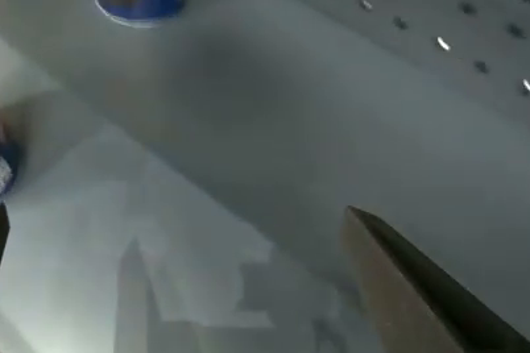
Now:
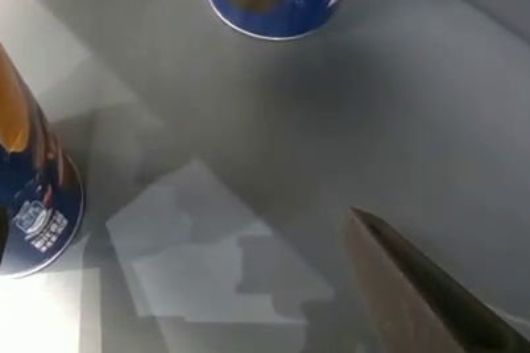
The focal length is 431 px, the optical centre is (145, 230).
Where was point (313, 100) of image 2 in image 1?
[190, 76]
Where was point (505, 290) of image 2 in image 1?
[330, 189]
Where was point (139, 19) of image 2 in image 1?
[58, 30]
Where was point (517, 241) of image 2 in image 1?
[337, 156]
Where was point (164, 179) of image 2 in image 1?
[83, 141]
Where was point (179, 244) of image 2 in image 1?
[98, 183]
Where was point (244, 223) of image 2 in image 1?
[144, 164]
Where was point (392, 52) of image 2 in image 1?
[245, 37]
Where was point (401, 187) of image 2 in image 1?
[255, 129]
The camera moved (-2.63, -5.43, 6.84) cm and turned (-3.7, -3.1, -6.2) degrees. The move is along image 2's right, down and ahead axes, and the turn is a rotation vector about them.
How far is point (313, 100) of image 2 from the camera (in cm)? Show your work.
Same point in image 1: (190, 76)
Lens distortion: small
Without the rotation = (190, 76) rotated by (3.7, 3.1, 6.2) degrees = (234, 50)
Parallax in x = 234 - 313 = -79 px
Pixels from centre = 234 - 145 = 89 px
Depth = (focal length * move right - pixels from centre * move ahead) / parallax = (431 * (-2.63) - 89 * 6.84) / (-79) = (-1133.53 - 608.76) / (-79) = -1742.29 / (-79) = 22.1 cm
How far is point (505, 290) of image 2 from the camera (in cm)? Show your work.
Same point in image 1: (330, 189)
Lens distortion: too large to triangulate
Depth by eye ~ 18.3 cm
